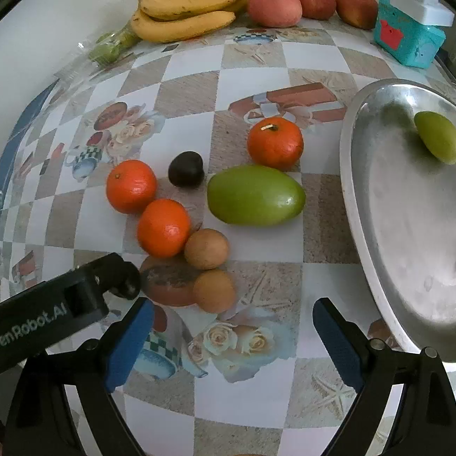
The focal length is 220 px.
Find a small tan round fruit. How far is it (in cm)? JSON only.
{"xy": [206, 249], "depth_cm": 12.1}
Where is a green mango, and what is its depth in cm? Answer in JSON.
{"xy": [257, 195], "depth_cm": 11.2}
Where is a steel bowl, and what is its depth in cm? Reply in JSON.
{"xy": [415, 227], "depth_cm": 11.6}
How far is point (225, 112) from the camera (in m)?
0.159
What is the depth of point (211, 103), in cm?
16.3
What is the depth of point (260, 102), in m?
0.154
